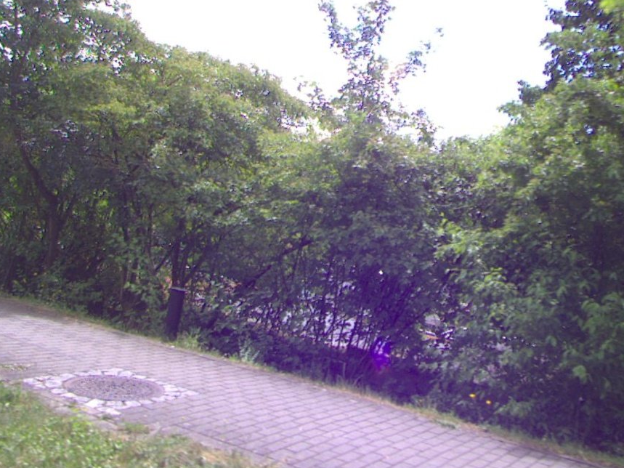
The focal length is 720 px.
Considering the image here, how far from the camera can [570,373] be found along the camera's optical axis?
6.37 m

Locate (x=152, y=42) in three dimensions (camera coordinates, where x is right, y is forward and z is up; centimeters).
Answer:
(-225, 1038, 263)

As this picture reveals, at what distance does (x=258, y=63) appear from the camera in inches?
444

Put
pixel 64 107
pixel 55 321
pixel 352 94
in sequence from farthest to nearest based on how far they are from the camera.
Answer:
pixel 64 107
pixel 352 94
pixel 55 321

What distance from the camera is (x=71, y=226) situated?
12.9m

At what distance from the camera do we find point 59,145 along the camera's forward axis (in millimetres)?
10518

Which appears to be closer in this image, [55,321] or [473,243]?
[473,243]

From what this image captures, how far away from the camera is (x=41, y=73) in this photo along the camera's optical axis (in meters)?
11.3

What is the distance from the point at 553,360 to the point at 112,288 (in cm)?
683

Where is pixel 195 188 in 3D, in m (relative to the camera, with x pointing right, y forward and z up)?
(-1.42, 8.88, 0.54)

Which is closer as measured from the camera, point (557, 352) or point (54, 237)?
point (557, 352)

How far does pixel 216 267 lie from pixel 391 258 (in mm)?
4604

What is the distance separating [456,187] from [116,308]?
6.71 metres

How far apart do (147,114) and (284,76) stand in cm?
256

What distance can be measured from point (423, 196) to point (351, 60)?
2.37 m

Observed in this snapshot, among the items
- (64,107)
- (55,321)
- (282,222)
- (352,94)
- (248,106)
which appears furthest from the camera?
(64,107)

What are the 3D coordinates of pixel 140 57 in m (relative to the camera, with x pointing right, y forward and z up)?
(-2.36, 10.12, 2.37)

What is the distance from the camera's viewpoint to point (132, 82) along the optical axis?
1030 cm

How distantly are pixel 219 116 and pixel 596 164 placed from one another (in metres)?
5.81

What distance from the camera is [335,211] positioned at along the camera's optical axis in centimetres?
797

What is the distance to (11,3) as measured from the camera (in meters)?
11.2

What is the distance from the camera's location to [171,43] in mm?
10478

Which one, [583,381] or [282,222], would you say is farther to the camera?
[282,222]
